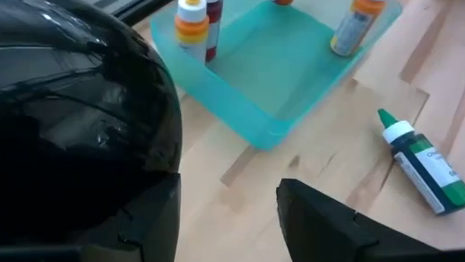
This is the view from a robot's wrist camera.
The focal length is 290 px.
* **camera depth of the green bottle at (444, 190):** 10 inches
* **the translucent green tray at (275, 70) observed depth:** 14 inches
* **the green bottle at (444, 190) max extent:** 5 inches
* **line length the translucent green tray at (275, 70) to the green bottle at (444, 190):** 8 inches
